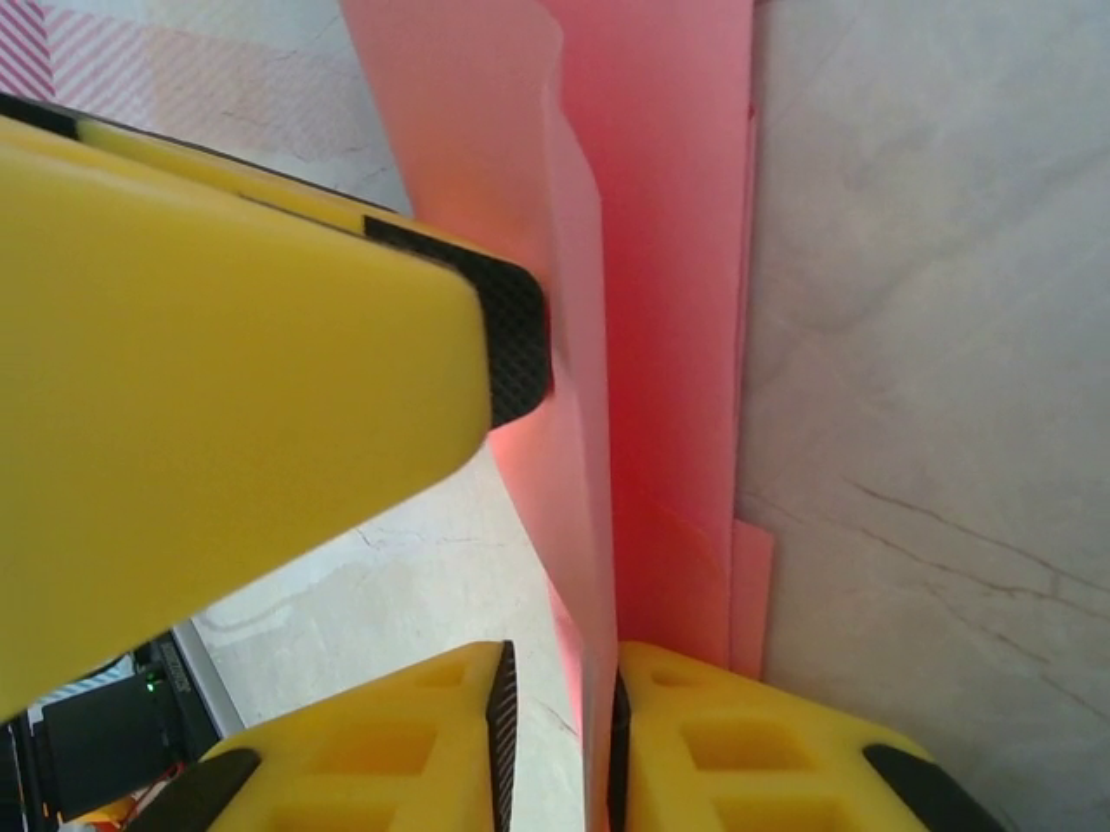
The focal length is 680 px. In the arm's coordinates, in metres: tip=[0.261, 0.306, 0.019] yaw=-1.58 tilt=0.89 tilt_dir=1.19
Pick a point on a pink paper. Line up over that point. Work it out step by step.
Pink paper: at (668, 260)
Spot straight below the gripper: (590, 659)
Offset right in the picture ≈ 0.012 m
Offset up in the picture ≈ 0.054 m
Picture right, in the arm's axes = (cos(yaw), sin(yaw)) = (cos(-1.58), sin(-1.58)) = (-0.009, -1.000)
Picture up, in the arm's axes = (-sin(yaw), cos(yaw)) = (1.000, -0.009)
Move = offset right * picture right + offset up * picture up = 0.012 * (-0.009, -1.000) + 0.054 * (1.000, -0.009) = (0.054, -0.012) m
Goal = tip + move = (0.261, 0.306) + (0.054, -0.012) = (0.315, 0.294) m
Distance to move = sqrt(0.054^2 + (-0.012)^2) = 0.055 m
Lined up already (within 0.02 m)? 0.055 >= 0.02, so no
